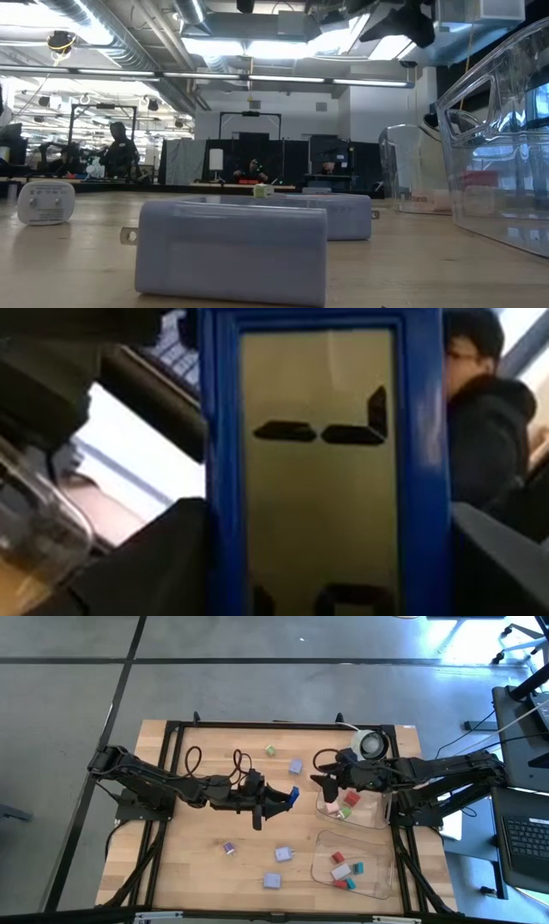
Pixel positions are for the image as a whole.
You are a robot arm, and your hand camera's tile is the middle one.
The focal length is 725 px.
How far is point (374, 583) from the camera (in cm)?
9.5
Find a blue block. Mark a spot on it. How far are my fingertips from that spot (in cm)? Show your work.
Where the fingertips would meet: pixel (319, 533), depth ≈ 11.0 cm
Blue block: pixel (324, 523), depth ≈ 9.6 cm
Forward = object depth - fingertip depth = 9.6 - 11.0 = -1.4 cm
Right of the fingertips ≈ 0.0 cm
Down from the fingertips ≈ -0.4 cm
Total distance = √(forward² + right² + down²) = √((-1.4)² + 0.0² + (-0.4)²) = 1.5 cm
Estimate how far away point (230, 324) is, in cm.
9.9
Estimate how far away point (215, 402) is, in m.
0.100
